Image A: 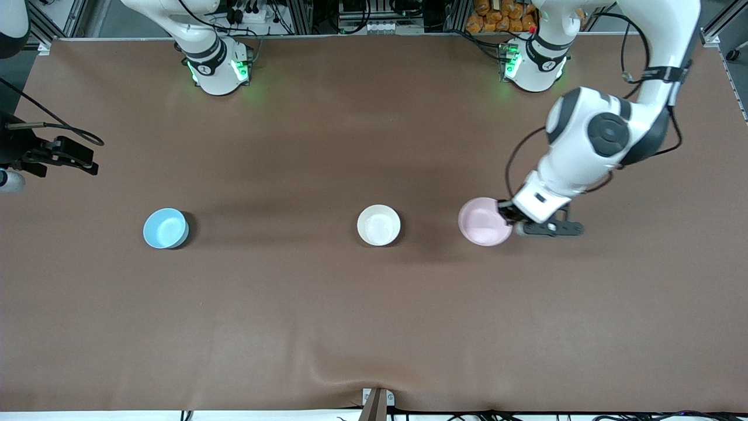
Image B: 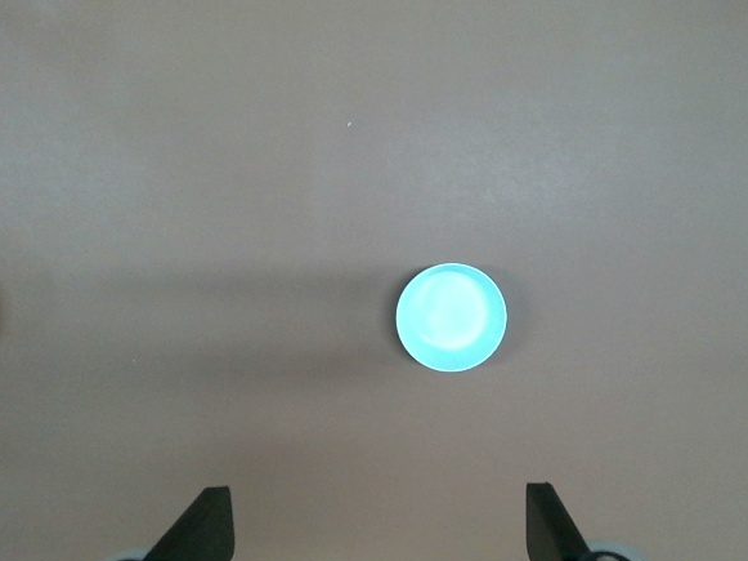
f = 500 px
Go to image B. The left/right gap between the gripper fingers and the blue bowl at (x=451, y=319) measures 59 mm right.
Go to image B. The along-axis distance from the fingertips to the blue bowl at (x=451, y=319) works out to 414 mm.
